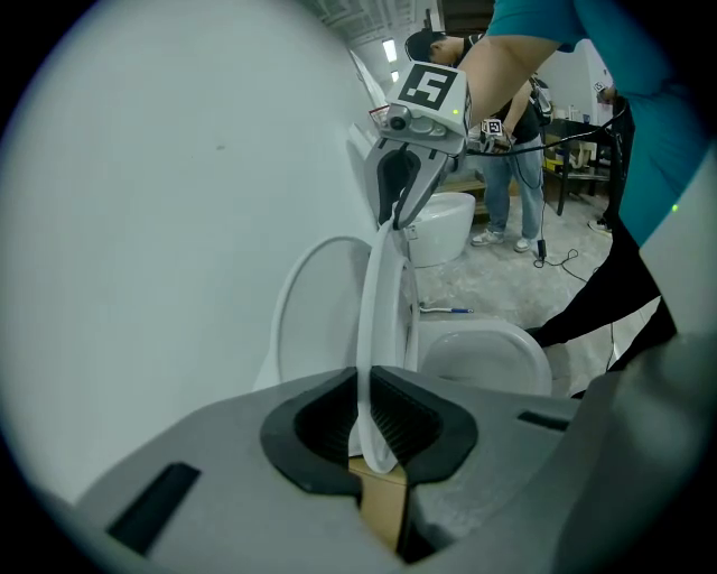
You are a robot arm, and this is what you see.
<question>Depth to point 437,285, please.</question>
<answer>1085 mm</answer>
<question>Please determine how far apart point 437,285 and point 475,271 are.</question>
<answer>286 mm</answer>
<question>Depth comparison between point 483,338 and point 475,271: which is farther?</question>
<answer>point 475,271</answer>
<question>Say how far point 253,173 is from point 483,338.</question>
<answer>808 mm</answer>
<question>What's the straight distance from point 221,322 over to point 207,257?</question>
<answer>124 mm</answer>
